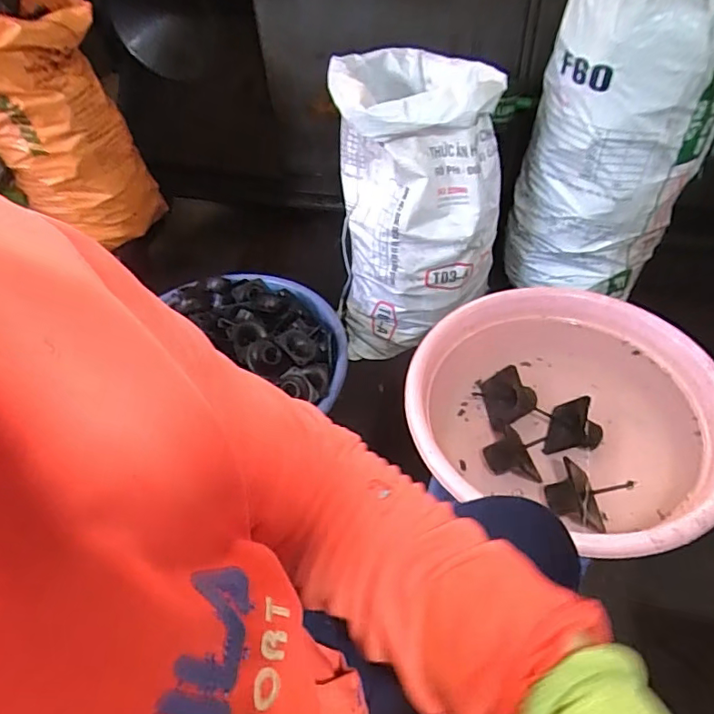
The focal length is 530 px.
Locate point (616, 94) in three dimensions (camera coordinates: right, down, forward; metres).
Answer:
(0.571, -0.579, 1.161)

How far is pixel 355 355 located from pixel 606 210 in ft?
2.491

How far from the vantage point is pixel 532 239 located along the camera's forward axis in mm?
1434

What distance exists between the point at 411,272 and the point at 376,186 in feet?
0.765

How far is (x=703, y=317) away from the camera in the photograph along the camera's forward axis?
2.058m

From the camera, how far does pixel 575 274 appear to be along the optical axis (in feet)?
4.784

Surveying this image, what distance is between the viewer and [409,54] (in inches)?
56.88

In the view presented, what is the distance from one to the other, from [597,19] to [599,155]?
275 millimetres

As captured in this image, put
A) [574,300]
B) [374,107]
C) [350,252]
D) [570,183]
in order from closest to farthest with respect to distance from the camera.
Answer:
1. [574,300]
2. [374,107]
3. [570,183]
4. [350,252]

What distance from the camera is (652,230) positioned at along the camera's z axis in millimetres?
1351

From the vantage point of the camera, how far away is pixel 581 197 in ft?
4.301

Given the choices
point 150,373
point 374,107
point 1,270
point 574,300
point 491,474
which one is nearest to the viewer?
point 1,270

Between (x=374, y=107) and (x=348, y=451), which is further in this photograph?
(x=374, y=107)

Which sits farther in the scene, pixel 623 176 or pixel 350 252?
pixel 350 252

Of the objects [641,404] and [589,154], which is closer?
[641,404]

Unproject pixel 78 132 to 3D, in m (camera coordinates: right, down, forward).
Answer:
(-0.744, -0.601, 1.410)

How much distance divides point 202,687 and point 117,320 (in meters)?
0.122

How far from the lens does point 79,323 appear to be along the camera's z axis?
169 millimetres

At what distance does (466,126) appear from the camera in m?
1.155

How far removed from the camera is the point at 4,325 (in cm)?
15.2

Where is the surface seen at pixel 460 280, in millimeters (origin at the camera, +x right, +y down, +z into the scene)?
(271, -202, 1389)

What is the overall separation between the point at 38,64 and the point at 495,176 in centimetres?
118.7

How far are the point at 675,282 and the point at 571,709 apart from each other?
2185 mm
